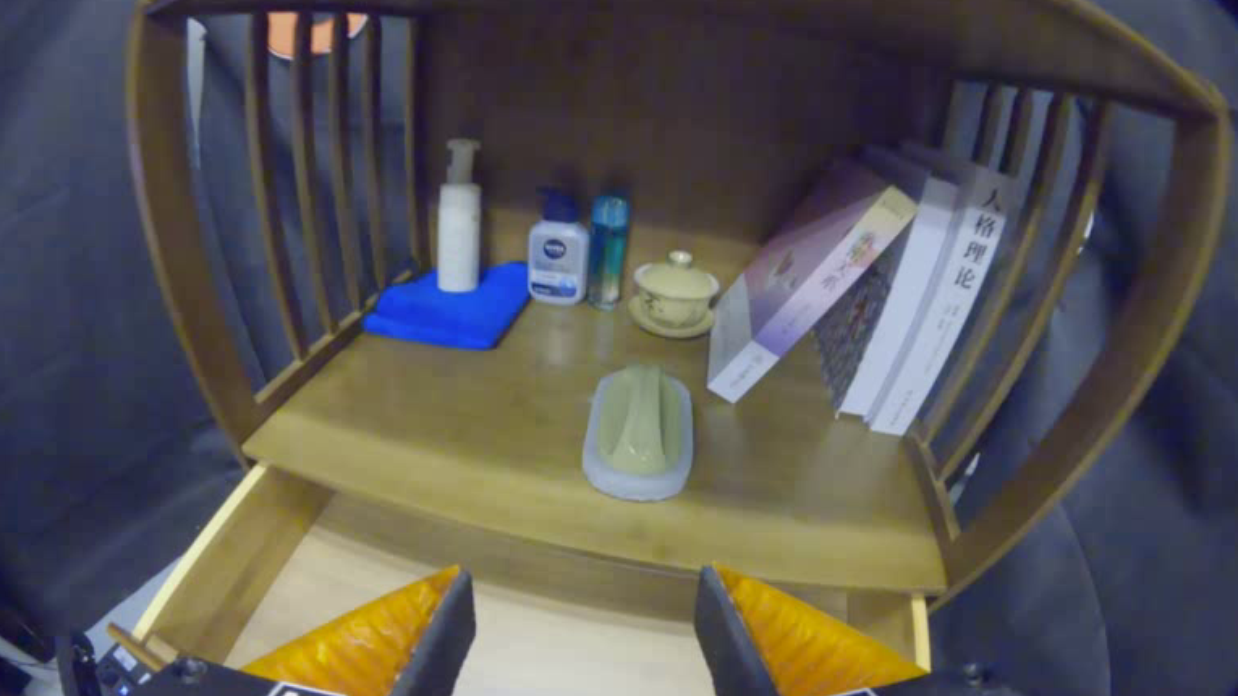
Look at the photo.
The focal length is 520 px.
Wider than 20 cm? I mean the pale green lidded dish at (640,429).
nope

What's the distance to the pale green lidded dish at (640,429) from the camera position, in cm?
32.6 cm

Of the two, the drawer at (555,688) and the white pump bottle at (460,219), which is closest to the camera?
the drawer

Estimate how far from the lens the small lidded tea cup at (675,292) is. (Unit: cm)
47.8 cm

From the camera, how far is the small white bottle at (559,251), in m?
0.512 m

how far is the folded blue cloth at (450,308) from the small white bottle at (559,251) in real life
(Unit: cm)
12.6 cm

